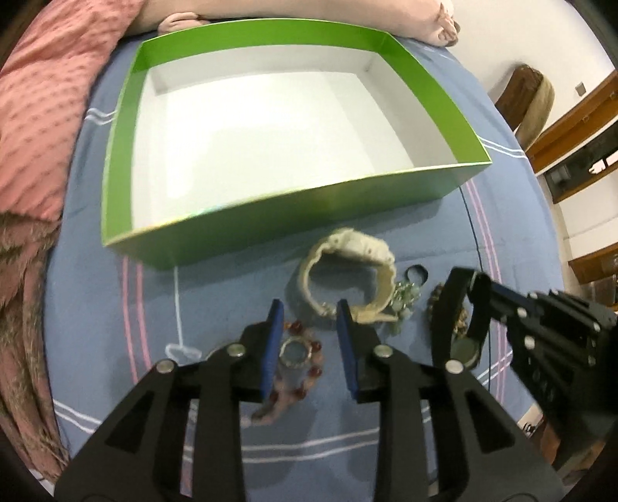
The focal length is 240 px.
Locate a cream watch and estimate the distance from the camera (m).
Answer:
(348, 278), 0.174 m

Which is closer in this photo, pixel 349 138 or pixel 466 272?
pixel 466 272

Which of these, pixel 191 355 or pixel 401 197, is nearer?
pixel 191 355

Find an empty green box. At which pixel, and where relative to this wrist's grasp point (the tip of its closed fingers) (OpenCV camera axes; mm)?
[216, 228], offset (-45, -44, -19)

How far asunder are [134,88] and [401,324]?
0.946 feet

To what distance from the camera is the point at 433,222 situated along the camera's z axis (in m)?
0.21

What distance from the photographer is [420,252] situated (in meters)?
0.20

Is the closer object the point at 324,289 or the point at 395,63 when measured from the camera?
the point at 324,289

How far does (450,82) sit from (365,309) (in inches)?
18.58

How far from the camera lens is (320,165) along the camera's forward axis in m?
0.19

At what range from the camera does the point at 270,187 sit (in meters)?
0.18

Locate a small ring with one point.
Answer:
(297, 363)

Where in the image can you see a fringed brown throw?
(19, 294)

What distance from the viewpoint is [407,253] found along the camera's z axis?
192mm

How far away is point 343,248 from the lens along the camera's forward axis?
0.14m

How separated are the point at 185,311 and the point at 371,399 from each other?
5.22 inches

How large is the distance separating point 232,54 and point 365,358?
27.7 centimetres

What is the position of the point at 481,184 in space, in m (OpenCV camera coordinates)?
(0.231, -0.084, 0.248)

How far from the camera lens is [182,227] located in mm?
96

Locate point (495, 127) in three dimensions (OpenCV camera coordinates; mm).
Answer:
(371, -237, 318)

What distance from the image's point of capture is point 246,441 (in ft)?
0.41
